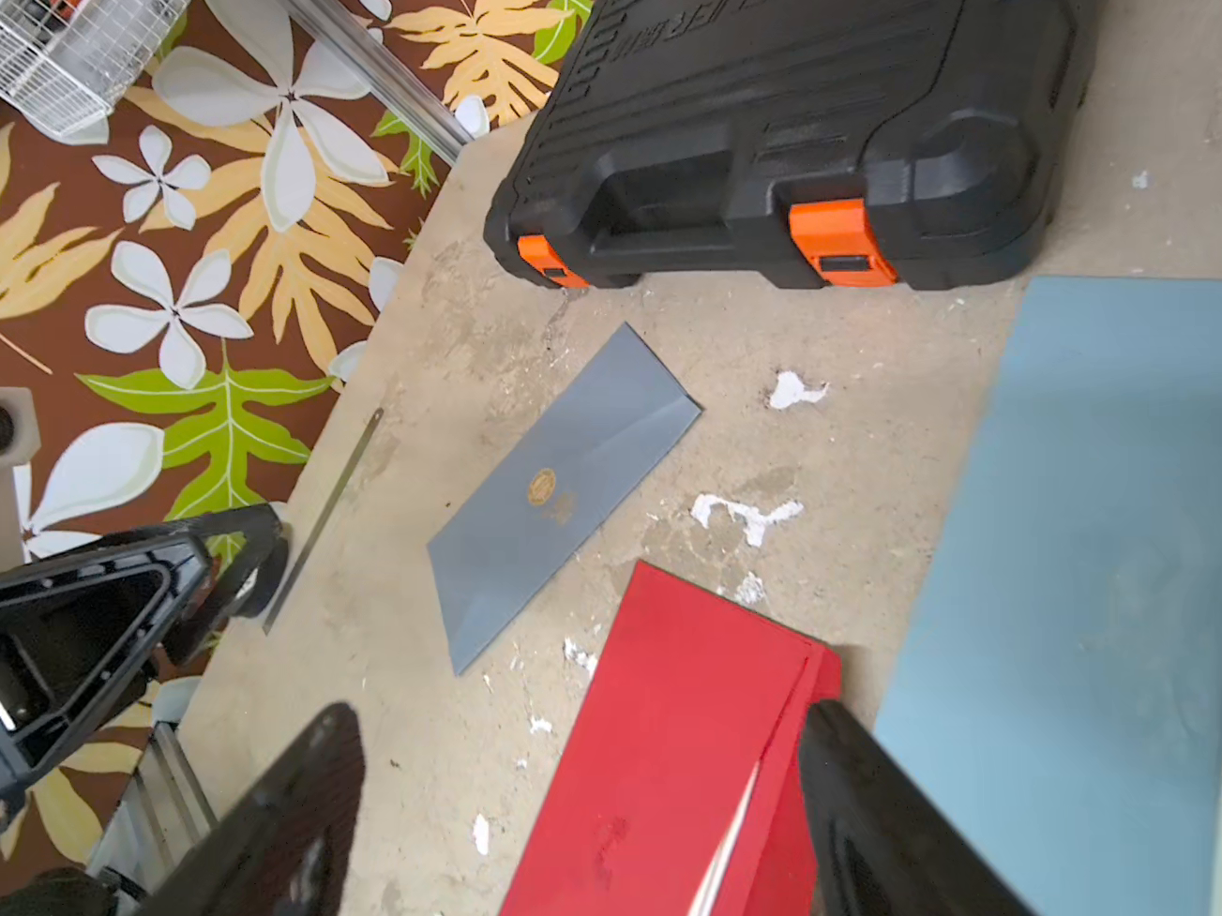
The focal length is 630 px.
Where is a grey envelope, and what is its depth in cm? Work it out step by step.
Pixel: (620, 415)
Opposite edges: (443, 616), (663, 367)
Apparent size = √((663 − 443)² + (616 − 367)²) = 332 px
True size ≈ 21.9 cm
Depth = focal length × true size ÷ apparent size = 630 × 21.9 ÷ 332 = 41.6 cm
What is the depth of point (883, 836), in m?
0.07
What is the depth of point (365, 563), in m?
0.54
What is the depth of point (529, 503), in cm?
42.5
